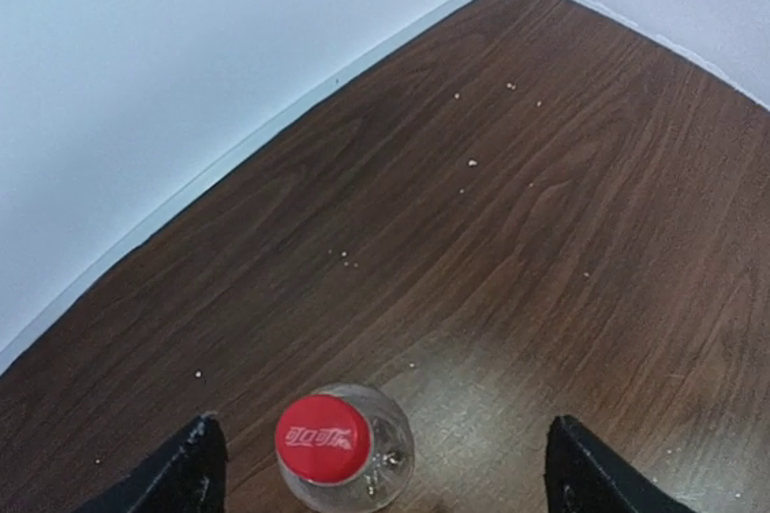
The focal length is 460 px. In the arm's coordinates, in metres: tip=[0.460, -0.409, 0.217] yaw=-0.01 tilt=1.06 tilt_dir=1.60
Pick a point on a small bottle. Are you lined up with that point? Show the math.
Small bottle: at (343, 438)
Where the gripper would land if it went straight down: (404, 471)
Gap right in the picture: about -0.017 m
Gap up in the picture: about 0.007 m
Picture right, in the arm's axes = (cos(yaw), sin(yaw)) = (cos(-0.01), sin(-0.01)) = (1.000, -0.010)
Picture up, in the arm's axes = (-sin(yaw), cos(yaw)) = (0.010, 1.000)
Move = gap right * picture right + gap up * picture up = -0.017 * (1.000, -0.010) + 0.007 * (0.010, 1.000) = (-0.017, 0.007) m
New position = tip + move = (0.460, -0.409) + (-0.017, 0.007) = (0.443, -0.402) m
Length of the move = sqrt((-0.017)^2 + 0.007^2) = 0.018 m
Lined up (within 0.02 m)? 0.018 < 0.02, so yes
